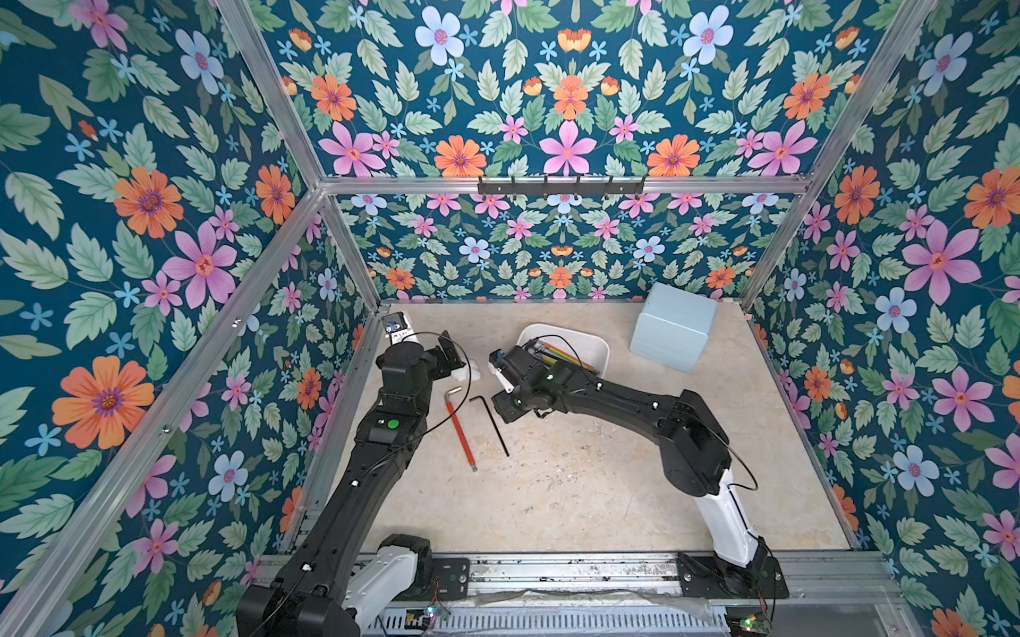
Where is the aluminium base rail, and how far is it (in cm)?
(689, 584), 74.2 cm
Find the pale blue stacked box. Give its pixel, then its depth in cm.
(675, 327), 94.9 cm
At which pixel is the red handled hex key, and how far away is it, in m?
(449, 405), 0.994 m
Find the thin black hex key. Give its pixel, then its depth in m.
(492, 420), 0.968 m
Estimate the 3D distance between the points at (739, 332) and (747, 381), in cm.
17.7
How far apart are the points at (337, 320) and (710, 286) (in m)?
1.121
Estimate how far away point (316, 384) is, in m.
0.985
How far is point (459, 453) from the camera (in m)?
0.921
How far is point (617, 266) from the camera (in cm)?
116.8
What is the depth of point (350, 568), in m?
0.446
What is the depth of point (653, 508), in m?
0.843
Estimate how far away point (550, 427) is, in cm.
96.3
